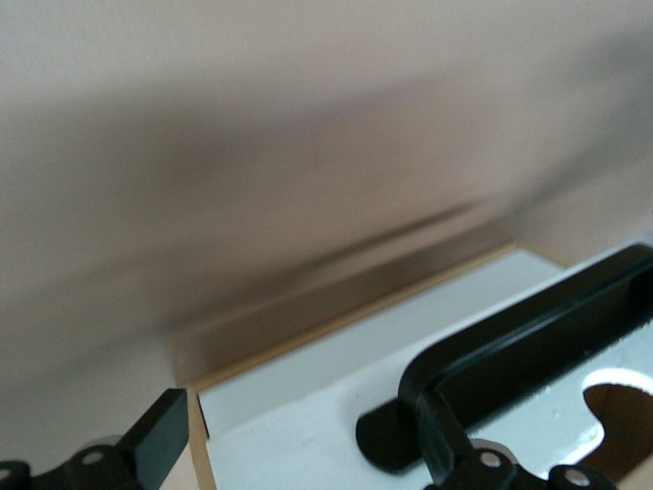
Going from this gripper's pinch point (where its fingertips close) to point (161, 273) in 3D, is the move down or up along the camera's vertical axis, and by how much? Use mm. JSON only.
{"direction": "up", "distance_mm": 47}

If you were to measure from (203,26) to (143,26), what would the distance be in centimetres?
3.0

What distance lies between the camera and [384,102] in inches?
11.00

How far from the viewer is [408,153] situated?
0.307 m

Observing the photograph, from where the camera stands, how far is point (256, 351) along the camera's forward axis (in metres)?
0.315

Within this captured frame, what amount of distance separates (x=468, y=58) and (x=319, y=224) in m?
0.171

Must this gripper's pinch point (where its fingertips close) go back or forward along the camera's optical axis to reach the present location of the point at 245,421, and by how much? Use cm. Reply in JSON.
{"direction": "forward", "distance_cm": 10.3}

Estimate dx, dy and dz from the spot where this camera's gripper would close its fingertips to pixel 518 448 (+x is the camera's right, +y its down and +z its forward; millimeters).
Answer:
(109, 41, 40)

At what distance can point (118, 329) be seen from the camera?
0.253 metres

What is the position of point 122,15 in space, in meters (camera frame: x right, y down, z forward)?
(-0.101, -0.114, 0.192)

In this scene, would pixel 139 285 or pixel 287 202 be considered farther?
pixel 287 202

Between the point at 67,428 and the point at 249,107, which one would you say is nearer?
the point at 249,107

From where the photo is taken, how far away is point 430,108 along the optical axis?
0.984ft

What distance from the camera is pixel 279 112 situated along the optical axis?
24.7 cm

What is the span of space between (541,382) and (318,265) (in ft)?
0.547

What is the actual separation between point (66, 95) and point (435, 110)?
24.0 cm

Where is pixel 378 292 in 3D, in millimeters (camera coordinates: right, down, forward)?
(43, 38, 353)

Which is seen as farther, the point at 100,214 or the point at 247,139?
the point at 247,139

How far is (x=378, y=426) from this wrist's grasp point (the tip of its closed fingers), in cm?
7.2

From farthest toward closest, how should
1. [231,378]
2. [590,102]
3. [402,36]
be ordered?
[590,102]
[231,378]
[402,36]

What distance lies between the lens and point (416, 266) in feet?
1.192

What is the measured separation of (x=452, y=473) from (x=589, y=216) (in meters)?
0.477

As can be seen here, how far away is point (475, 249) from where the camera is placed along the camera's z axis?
0.394 meters

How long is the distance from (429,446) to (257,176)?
18.6cm

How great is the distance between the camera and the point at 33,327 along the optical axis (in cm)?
22.8

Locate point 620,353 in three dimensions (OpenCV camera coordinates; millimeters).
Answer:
(177, 63, 238)

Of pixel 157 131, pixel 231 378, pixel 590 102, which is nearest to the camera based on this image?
pixel 157 131
